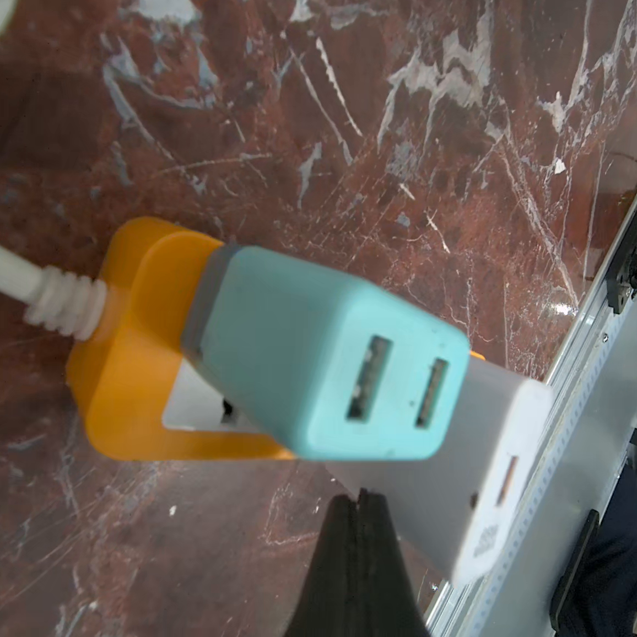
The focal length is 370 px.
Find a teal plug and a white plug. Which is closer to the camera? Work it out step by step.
Teal plug: at (340, 367), depth ≈ 5.1 cm
White plug: at (454, 495), depth ≈ 8.6 cm
Depths: 5.1 < 8.6
Answer: teal plug
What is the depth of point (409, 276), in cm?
17.5
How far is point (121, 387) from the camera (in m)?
0.076
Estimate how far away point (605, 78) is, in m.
0.272
